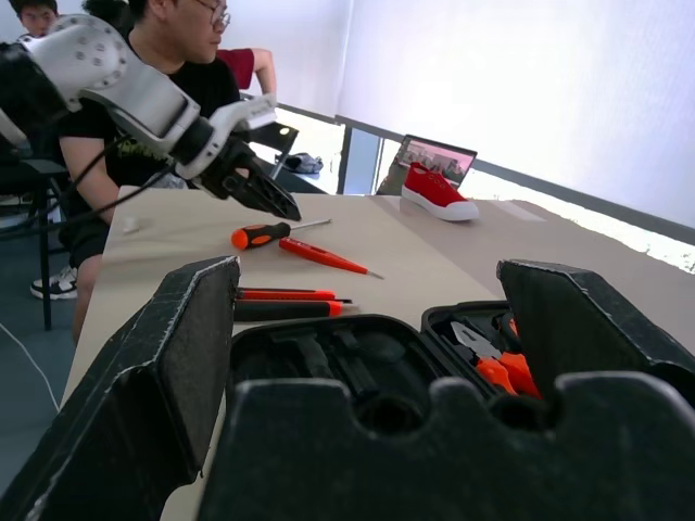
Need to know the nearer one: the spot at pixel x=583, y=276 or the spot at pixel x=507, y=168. the spot at pixel x=583, y=276
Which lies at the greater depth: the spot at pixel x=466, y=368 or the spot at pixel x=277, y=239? the spot at pixel x=277, y=239
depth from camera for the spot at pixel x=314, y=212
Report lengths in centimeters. ~64.3 centimeters
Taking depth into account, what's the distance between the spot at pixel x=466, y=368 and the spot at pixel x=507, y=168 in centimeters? ~91.3 centimeters
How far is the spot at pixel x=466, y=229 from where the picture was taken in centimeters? ~66.8 centimeters
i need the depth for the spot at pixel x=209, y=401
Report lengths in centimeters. ~7.4 centimeters
